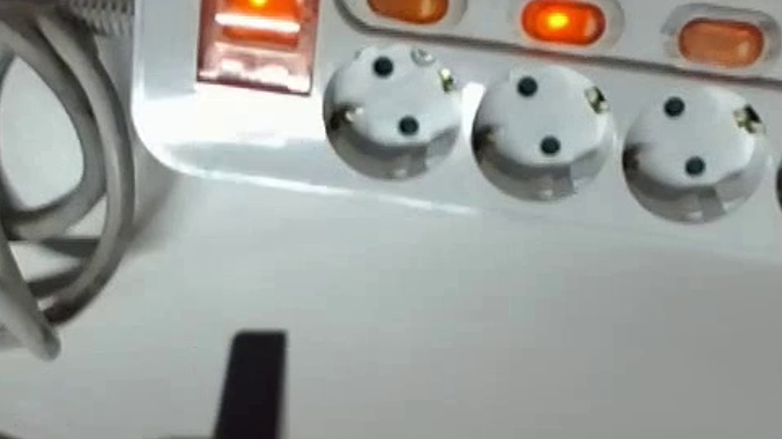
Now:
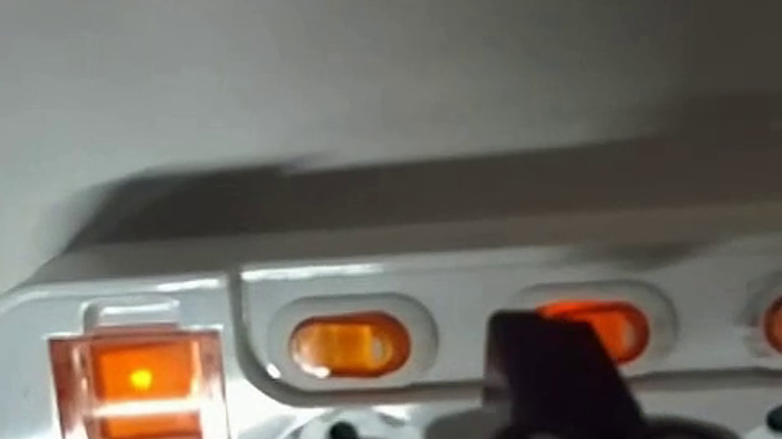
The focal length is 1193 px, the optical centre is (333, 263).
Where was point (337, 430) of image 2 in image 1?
[382, 59]
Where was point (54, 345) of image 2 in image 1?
out of view
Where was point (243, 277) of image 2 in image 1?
out of view
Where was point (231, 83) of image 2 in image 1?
out of view
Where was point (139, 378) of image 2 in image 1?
out of view
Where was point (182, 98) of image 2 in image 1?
out of view
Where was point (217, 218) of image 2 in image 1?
out of view
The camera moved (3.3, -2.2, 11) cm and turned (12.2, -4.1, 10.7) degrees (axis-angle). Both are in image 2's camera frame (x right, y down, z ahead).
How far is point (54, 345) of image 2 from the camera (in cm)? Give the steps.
Match in image 1: out of view, so can't triangulate
Estimated depth: about 22.3 cm
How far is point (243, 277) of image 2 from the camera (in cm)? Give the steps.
Match in image 1: out of view, so can't triangulate
Estimated depth: about 21.9 cm
